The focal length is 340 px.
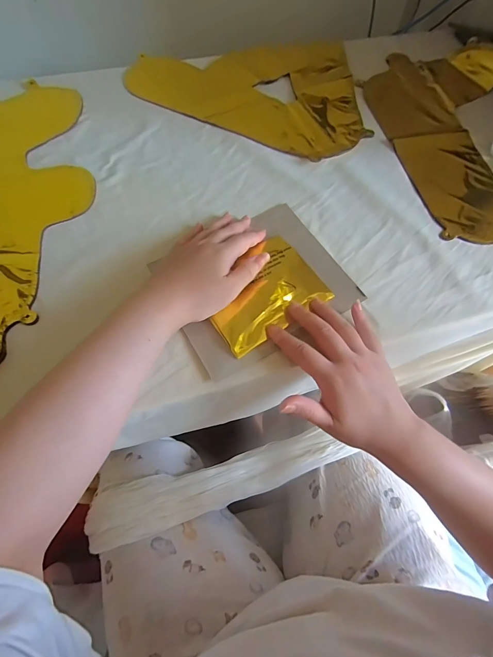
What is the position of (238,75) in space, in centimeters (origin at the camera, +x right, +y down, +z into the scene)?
(-1.3, -41.3, 54.7)

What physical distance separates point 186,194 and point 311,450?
40.5 centimetres

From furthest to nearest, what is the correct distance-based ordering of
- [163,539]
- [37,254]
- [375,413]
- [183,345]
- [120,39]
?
[120,39] → [163,539] → [37,254] → [183,345] → [375,413]

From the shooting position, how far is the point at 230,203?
433 millimetres

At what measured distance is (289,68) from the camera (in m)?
0.564

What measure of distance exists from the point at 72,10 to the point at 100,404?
906 mm

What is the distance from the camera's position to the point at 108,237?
40.3 centimetres

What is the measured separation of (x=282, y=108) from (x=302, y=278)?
0.315 meters

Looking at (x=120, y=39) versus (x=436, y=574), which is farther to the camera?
(x=120, y=39)

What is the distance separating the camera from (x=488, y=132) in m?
0.504

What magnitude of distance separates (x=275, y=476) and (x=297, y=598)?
159 mm

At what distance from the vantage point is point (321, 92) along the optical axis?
0.532m

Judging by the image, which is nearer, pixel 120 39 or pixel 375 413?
pixel 375 413

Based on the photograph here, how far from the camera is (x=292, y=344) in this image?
32.9 cm

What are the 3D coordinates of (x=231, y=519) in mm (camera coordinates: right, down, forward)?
(-23, 293, 514)

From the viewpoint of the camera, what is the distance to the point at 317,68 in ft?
1.856

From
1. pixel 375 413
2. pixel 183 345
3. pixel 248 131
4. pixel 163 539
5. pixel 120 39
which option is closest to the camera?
pixel 375 413

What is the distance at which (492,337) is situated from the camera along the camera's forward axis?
0.490 metres

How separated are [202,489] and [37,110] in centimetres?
60.5

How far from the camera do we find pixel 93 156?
1.507ft

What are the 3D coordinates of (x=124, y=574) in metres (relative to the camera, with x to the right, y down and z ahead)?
(-0.157, 0.316, 0.431)

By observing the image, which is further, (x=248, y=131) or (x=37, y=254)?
(x=248, y=131)

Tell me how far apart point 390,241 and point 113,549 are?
0.540 meters
